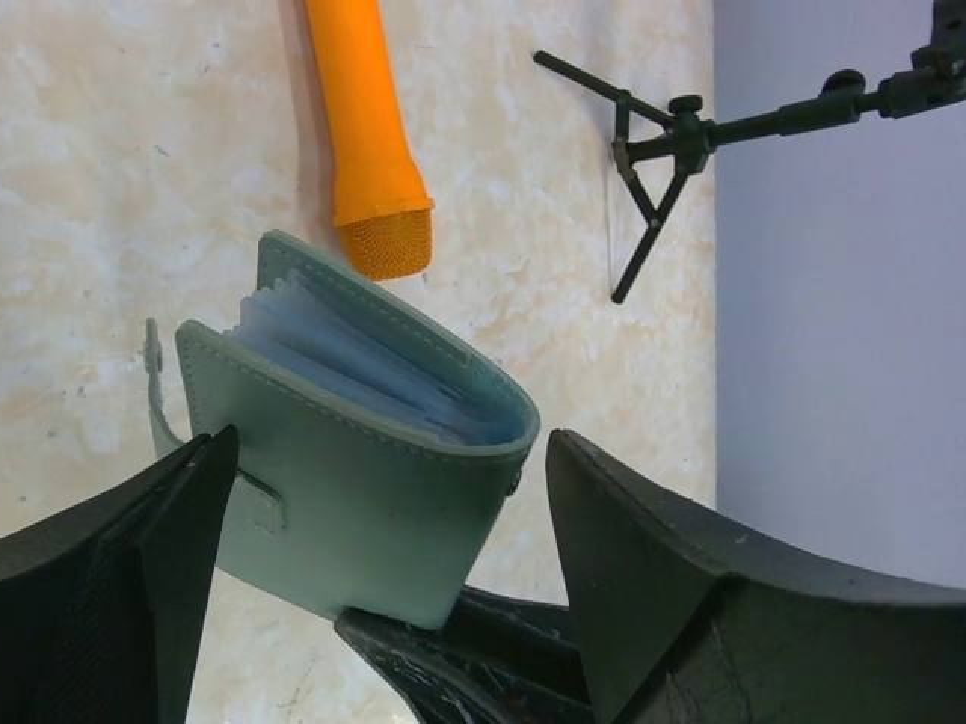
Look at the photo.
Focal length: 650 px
Query: Could you work out how the orange cylinder located at x=382, y=199 must move to reach the card holder located at x=387, y=426, in terms of the camera's left/right, up/down and forward/back? (Unit: inches)
Result: right by 0.1 inches, down by 3.4 inches, back by 6.6 inches
Query: Is the card holder located at x=387, y=426 too wide to be grasped by fingers that can open only to 4 inches?
Result: nope
